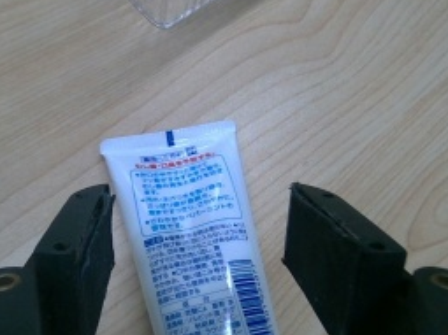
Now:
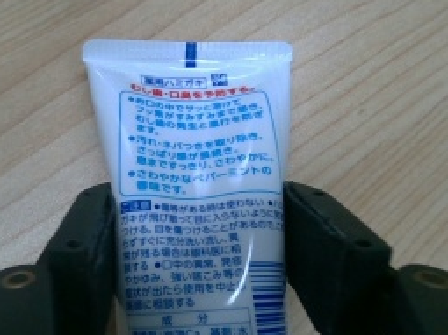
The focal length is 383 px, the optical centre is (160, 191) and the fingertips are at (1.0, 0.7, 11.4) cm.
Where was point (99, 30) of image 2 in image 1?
[108, 130]
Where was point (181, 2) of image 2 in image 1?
[168, 105]
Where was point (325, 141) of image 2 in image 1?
[282, 184]
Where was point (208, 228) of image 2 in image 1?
[200, 244]
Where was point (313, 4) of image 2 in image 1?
[268, 94]
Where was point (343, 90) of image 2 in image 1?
[291, 150]
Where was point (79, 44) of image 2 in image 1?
[97, 143]
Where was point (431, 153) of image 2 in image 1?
[354, 189]
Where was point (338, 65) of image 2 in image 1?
[287, 133]
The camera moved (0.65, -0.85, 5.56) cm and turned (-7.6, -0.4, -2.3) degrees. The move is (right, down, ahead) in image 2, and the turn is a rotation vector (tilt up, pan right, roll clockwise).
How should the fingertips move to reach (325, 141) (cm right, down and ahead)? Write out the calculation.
In image 1: (282, 184)
Lens distortion: small
Corrected for the turn = (282, 184) rotated by (7.6, 0.4, 2.3) degrees = (287, 138)
Shift in x = 287 − 325 = -38 px
Pixels from centre = 287 − 160 = 127 px
Depth = (focal length × move right − pixels from centre × move ahead) ÷ shift = (383 × 0.65 − 127 × 5.56) ÷ (-38) = (248.95 − 706.12) ÷ (-38) = -457.17 ÷ (-38) = 12.0 cm
Right of the camera = (x − centre x) × depth ÷ focal length = (325 − 160) × 12.0 ÷ 383 = 5.2 cm
Down from the camera = (y − centre y) × depth ÷ focal length = (141 − 191) × 12.0 ÷ 383 = -1.6 cm
Offset = (right, down, depth) − fingertips = (5.2, -1.6, 12.0) − (1.0, 0.7, 11.4) = (4.2, -2.3, 0.6) cm
Would closing now pinch that exact spot? no
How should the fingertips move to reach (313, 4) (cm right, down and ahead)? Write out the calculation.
In image 1: (268, 94)
Lens distortion: small
Corrected for the turn = (268, 94) rotated by (7.6, 0.4, 2.3) degrees = (281, 42)
Shift in y = 42 − 4 = 38 px
Pixels from centre = 42 − 191 = -149 px
Depth = (focal length × move down − pixels from centre × move ahead) ÷ shift = (383 × (-0.85) − (-149) × 5.56) ÷ 38 = (-325.55 − (-828.44)) ÷ 38 = 502.89 ÷ 38 = 13.2 cm
Right of the camera = (x − centre x) × depth ÷ focal length = (313 − 160) × 13.2 ÷ 383 = 5.3 cm
Down from the camera = (y − centre y) × depth ÷ focal length = (4 − 191) × 13.2 ÷ 383 = -6.4 cm
Offset = (right, down, depth) − fingertips = (5.3, -6.4, 13.2) − (1.0, 0.7, 11.4) = (4.3, -7.1, 1.8) cm
Would closing now pinch that exact spot? no
